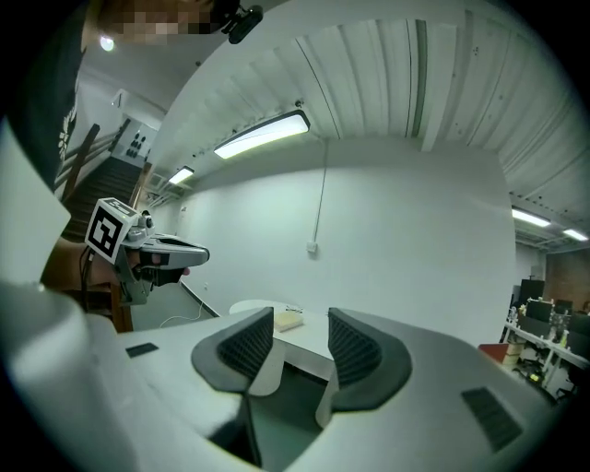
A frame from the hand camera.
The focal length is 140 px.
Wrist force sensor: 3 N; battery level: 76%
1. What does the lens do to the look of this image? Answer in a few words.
Strong fisheye distortion with dark corners.
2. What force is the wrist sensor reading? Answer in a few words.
3 N
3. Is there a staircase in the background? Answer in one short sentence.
Yes, there is a staircase on the left side.
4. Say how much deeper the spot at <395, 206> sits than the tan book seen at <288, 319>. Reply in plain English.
Roughly 0.16 m farther from the camera.
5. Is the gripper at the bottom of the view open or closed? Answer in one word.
Open
